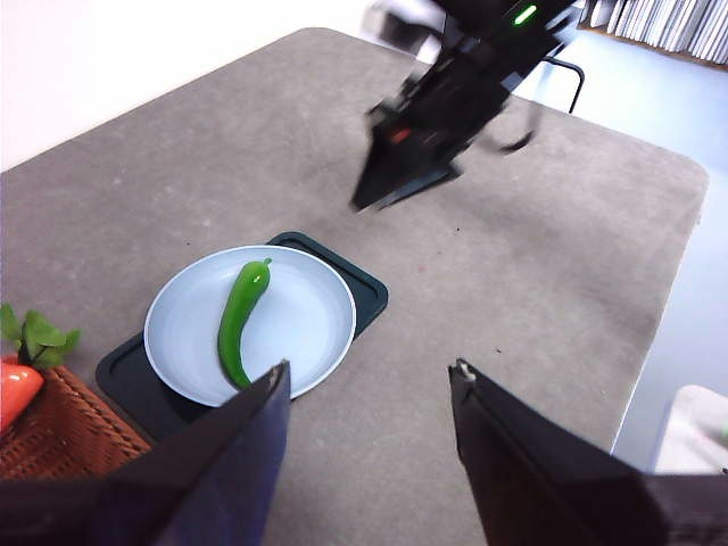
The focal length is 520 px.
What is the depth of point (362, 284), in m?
0.582
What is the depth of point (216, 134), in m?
0.768
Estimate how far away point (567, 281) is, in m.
0.613
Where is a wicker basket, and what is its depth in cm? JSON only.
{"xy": [69, 435], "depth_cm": 42.4}
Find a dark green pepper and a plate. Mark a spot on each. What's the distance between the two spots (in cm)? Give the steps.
Dark green pepper: pixel (254, 278), depth ≈ 54.6 cm
Plate: pixel (302, 321), depth ≈ 54.1 cm
Offset across the image ≈ 6.8 cm
Depth offset = 54.6 − 54.1 = 0.5 cm
Straight-line distance = √(offset across the image² + depth offset²) = √(6.8² + 0.5²) = 6.8 cm
